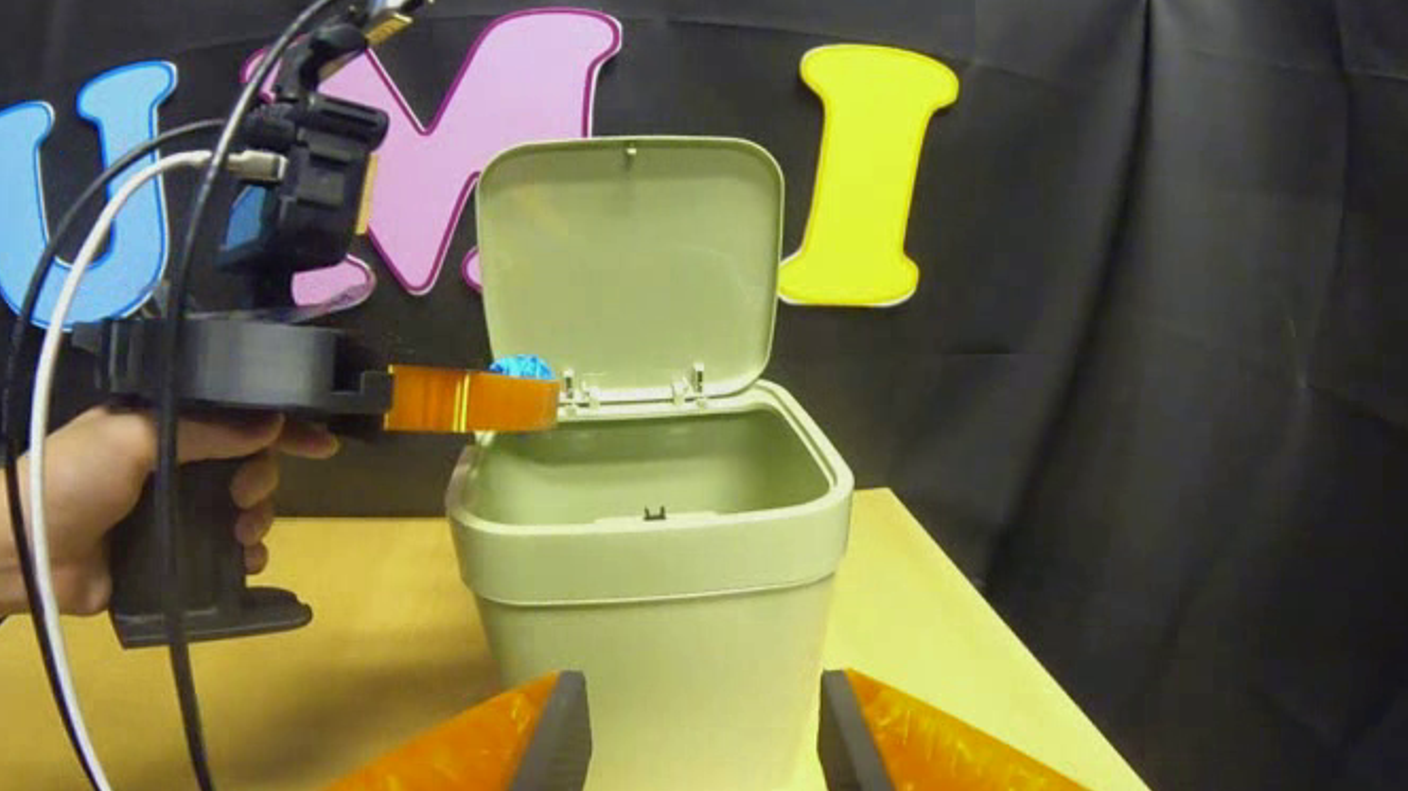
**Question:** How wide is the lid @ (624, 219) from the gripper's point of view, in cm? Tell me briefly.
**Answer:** The true width of the lid @ (624, 219) is 19.1 cm.

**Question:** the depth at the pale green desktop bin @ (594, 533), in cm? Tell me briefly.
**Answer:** From the viewpoint of this photo, the pale green desktop bin @ (594, 533) is 27.8 cm away.

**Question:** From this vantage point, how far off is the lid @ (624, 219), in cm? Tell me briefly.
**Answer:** Measured from the camera, the lid @ (624, 219) is 41.1 cm away.

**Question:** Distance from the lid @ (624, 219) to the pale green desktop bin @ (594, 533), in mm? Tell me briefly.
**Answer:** Between the pale green desktop bin @ (594, 533) and the lid @ (624, 219), the distance is 232 mm.

